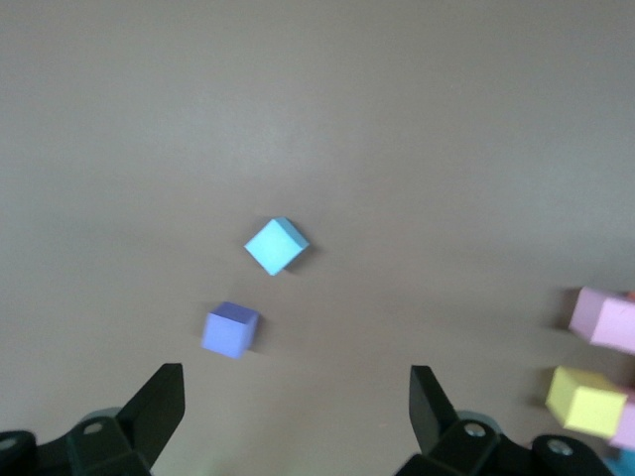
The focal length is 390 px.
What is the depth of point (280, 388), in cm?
64.8
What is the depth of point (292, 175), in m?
0.593
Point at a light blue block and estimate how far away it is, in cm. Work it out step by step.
Location: (279, 242)
Edge pixels: (262, 229), (291, 260)
Span in the image = sqrt((291 - 262)^2 + (260 - 229)^2) = 42 px
Physical span: about 6.1 cm
Depth = focal length * physical span / span in the image = 390 * 6.1 / 42 = 56.6 cm
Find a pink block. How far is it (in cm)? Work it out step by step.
Location: (602, 319)
Edge pixels: (600, 345), (613, 295)
Span in the image = sqrt((613 - 600)^2 + (345 - 295)^2) = 52 px
Physical span: about 6.7 cm
Depth = focal length * physical span / span in the image = 390 * 6.7 / 52 = 50.2 cm
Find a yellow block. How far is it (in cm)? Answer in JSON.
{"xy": [585, 402], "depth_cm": 51.3}
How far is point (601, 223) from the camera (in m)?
0.535
